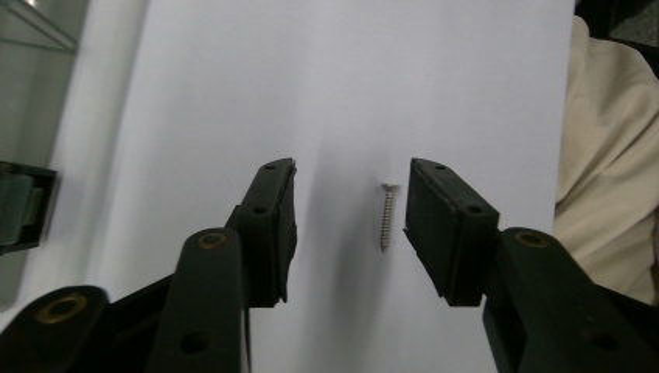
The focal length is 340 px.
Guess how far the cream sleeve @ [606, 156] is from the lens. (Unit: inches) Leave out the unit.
8.3

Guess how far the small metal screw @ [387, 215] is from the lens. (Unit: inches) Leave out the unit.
4.9

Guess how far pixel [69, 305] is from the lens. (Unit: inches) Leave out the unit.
2.1

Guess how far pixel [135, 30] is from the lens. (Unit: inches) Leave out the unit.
5.0

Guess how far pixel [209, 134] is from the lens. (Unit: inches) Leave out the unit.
4.9

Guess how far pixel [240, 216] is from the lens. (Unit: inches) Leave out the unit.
2.9

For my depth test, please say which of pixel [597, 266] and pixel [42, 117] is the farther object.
pixel [597, 266]

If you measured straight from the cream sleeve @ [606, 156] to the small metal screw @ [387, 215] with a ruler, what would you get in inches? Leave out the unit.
7.0

